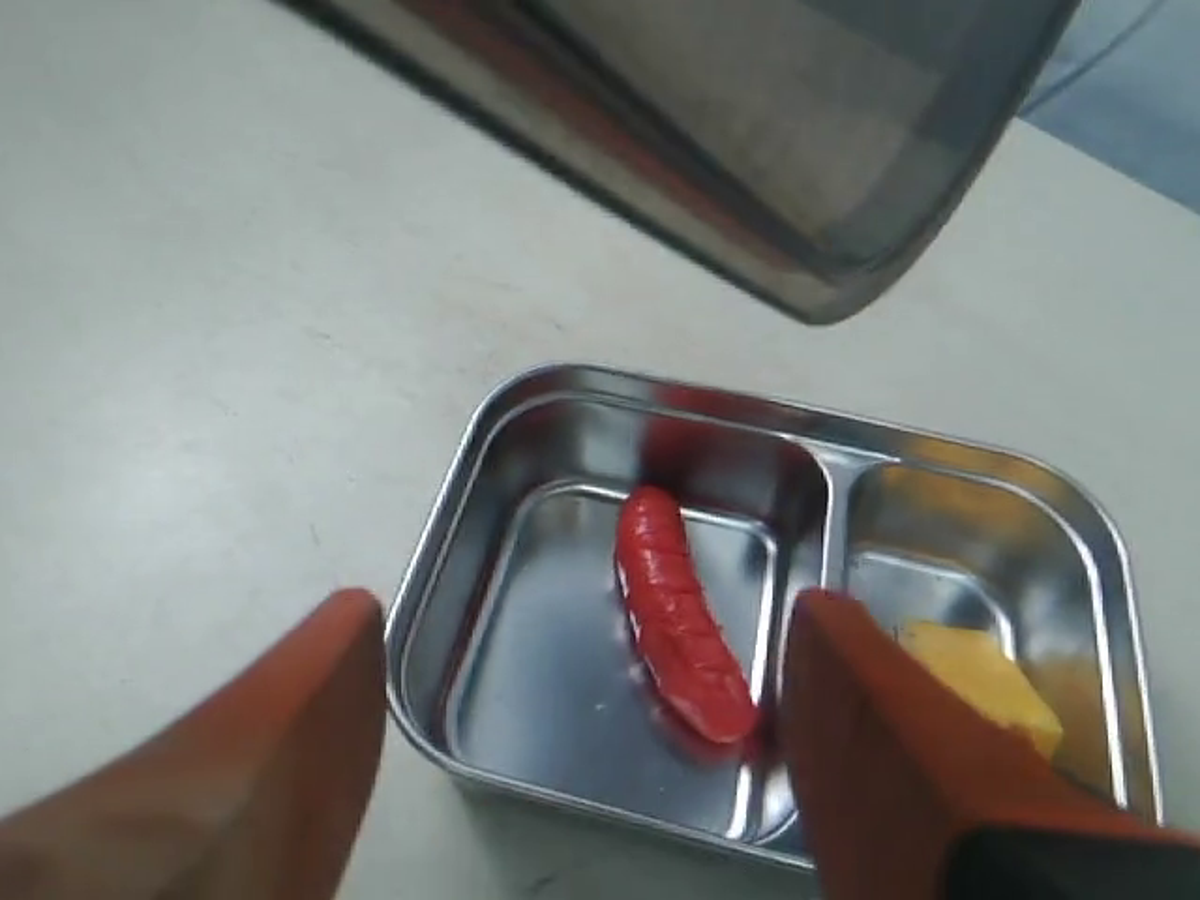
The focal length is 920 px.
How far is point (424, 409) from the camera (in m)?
0.398
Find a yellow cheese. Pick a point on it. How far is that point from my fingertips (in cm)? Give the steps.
Where the fingertips would meet: at (592, 690), depth ≈ 12.0 cm
Yellow cheese: at (964, 657), depth ≈ 31.3 cm
Forward = object depth − fingertip depth = 31.3 − 12.0 = 19.3 cm
Right of the fingertips ≈ 12.4 cm
Down from the fingertips ≈ 3.8 cm
Distance = √(forward² + right² + down²) = √(19.3² + 12.4² + 3.8²) = 23.3 cm
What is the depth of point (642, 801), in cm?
30.7
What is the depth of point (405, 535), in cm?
36.2
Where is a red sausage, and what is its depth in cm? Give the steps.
Location: (698, 675)
Edge pixels: (628, 502), (721, 743)
Apparent size = √((721 − 628)² + (743 − 502)²) = 258 px
Actual size ≈ 9.0 cm
Distance from the camera = focal length × actual size / apparent size = 920 × 9.0 / 258 = 32.1 cm
